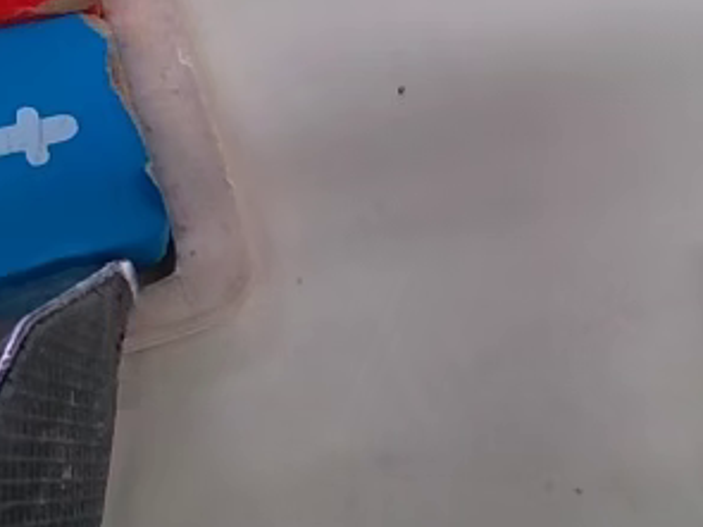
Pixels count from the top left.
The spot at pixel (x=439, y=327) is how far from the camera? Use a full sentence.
The estimated depth of the spot at pixel (x=439, y=327) from the camera is 4.5 in.
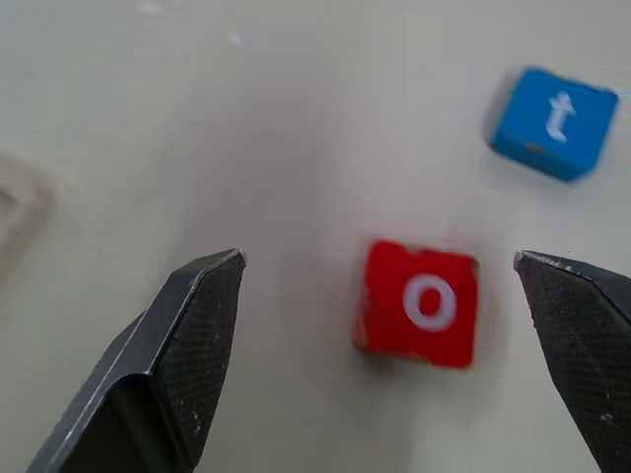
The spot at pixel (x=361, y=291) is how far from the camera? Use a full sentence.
The estimated depth of the spot at pixel (x=361, y=291) from the camera is 4.3 in.
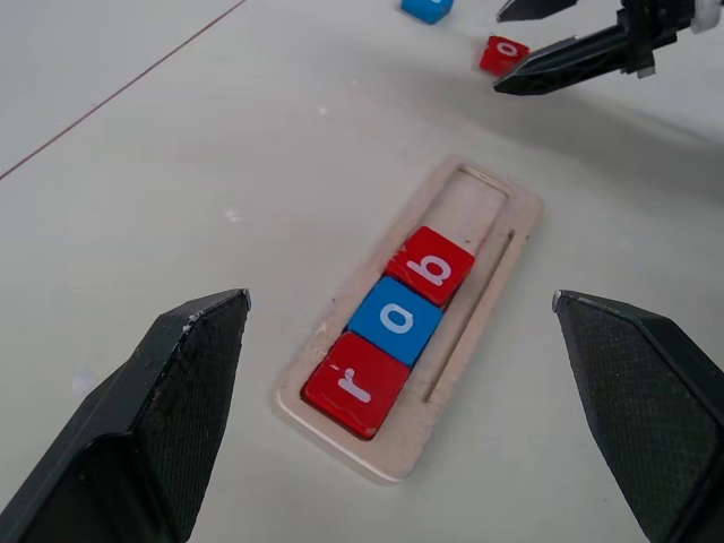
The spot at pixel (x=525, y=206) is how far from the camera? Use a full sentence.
The estimated depth of the spot at pixel (x=525, y=206) from the camera is 9.4 in.
